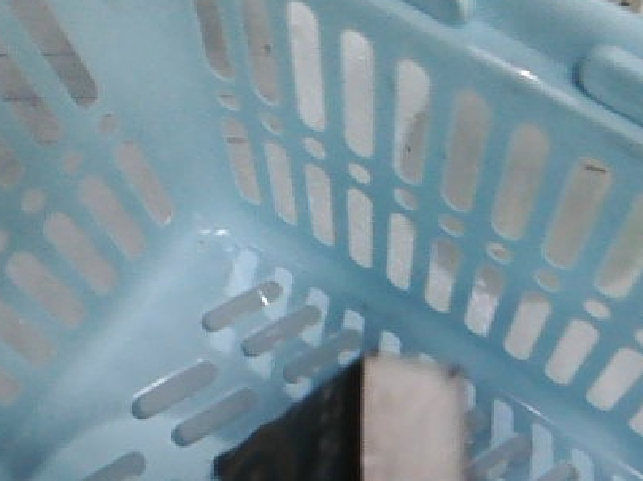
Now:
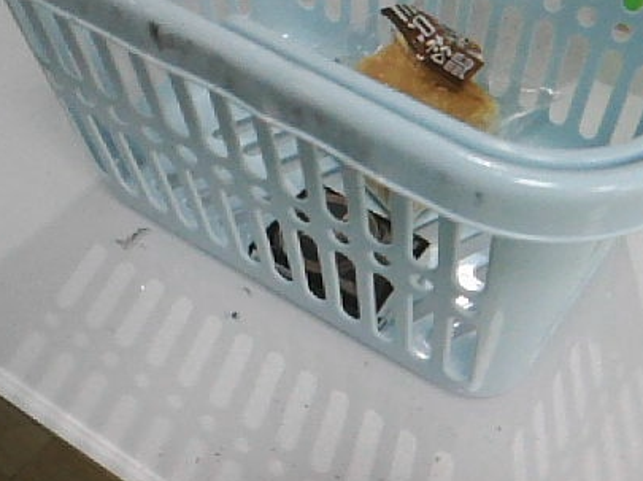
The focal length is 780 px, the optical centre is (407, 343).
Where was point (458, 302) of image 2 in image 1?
out of view
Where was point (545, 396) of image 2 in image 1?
out of view
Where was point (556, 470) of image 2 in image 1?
out of view
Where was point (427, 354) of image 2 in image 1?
out of view
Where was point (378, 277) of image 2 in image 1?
out of view
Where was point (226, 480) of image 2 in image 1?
out of view
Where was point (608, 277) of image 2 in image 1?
out of view
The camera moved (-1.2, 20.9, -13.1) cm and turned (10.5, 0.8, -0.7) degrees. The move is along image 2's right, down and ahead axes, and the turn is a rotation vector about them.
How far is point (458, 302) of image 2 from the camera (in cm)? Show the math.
Match in image 1: out of view, so can't triangulate
Depth ≈ 29.8 cm
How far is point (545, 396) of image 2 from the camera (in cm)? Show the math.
Match in image 1: out of view, so can't triangulate
Depth ≈ 38.1 cm
